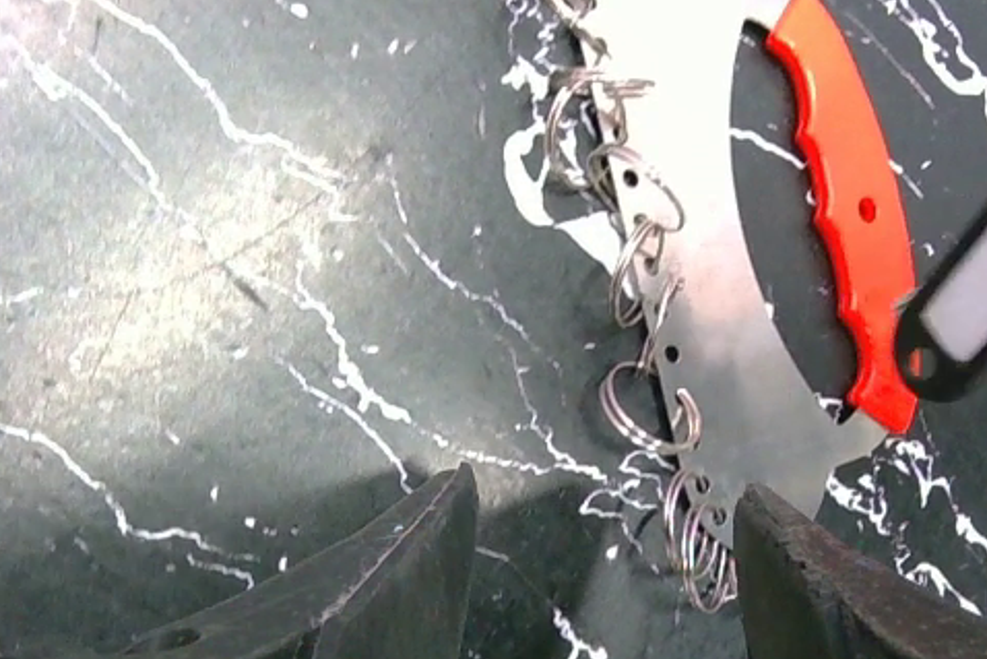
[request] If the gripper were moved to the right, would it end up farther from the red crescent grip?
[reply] No
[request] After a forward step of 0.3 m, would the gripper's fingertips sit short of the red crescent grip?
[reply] No
